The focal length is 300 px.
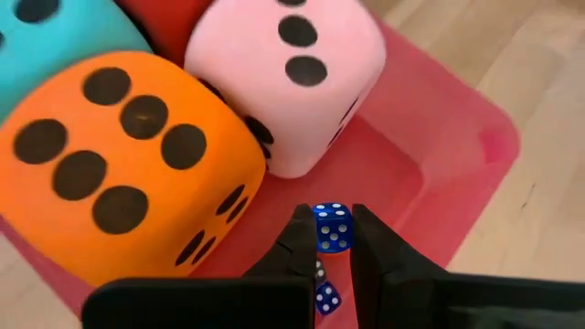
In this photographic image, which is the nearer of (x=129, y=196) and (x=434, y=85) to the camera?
(x=129, y=196)

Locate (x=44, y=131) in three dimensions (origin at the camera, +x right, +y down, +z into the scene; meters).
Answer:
(-0.090, -0.013, 0.105)

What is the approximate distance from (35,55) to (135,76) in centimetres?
4.0

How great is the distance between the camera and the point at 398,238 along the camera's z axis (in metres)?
0.077

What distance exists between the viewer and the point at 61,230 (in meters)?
0.096

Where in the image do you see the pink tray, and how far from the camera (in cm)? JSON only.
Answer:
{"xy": [457, 155], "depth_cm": 18.8}

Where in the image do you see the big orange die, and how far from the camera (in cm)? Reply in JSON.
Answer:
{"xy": [120, 164], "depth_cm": 10.5}

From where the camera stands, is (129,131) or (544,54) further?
(544,54)

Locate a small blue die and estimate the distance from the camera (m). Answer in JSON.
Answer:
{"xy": [331, 227], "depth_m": 0.095}

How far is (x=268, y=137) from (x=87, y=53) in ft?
0.268

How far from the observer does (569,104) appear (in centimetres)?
24.8

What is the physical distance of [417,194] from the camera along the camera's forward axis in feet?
0.662

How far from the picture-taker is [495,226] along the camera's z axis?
0.203 metres

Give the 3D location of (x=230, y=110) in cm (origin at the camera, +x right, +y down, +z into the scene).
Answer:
(-2.7, -2.4, 12.3)

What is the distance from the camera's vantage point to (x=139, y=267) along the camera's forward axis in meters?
0.103

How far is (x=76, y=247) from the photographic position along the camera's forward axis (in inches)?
3.79

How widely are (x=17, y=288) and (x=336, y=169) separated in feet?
0.635

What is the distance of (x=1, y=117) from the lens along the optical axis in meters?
0.113

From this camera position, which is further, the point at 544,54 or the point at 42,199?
the point at 544,54

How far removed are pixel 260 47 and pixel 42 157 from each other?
9.3 cm
